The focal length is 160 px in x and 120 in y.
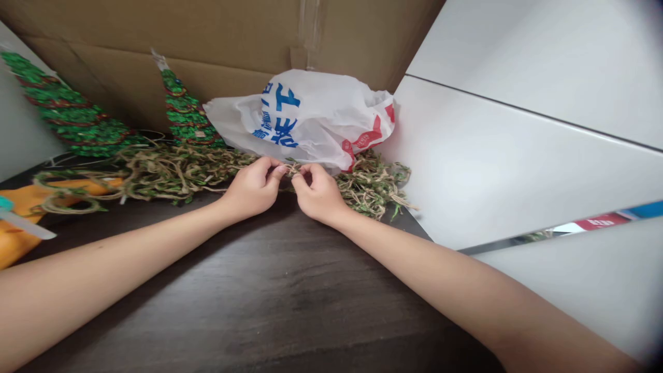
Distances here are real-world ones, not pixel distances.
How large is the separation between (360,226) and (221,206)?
0.182 metres

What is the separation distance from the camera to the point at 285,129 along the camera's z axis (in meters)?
0.250

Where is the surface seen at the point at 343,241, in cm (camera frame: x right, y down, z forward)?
(2.8, 10.8, 25.0)

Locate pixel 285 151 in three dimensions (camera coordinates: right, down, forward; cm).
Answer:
(-7.6, -9.1, 31.4)

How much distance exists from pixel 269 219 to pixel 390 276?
0.203m

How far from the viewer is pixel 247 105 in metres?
0.240

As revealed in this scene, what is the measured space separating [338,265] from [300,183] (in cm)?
15.5

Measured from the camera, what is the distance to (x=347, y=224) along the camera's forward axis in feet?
0.740

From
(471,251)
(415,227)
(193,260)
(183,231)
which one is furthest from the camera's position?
(415,227)

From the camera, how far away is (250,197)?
0.709 feet

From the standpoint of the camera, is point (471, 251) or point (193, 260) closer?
point (193, 260)

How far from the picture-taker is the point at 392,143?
346mm

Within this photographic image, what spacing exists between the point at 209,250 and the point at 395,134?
0.406m

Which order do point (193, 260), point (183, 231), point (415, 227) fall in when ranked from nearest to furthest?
point (183, 231) → point (193, 260) → point (415, 227)

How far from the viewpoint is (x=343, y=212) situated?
0.746 ft

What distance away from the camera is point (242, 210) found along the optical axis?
214 mm

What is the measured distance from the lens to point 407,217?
0.309m

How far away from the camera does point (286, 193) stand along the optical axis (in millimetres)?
282

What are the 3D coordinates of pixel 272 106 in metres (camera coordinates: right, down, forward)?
(-0.075, -0.153, 0.234)

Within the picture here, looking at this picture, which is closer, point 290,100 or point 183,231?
point 183,231

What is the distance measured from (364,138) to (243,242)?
0.936ft

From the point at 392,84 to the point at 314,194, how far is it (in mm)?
350
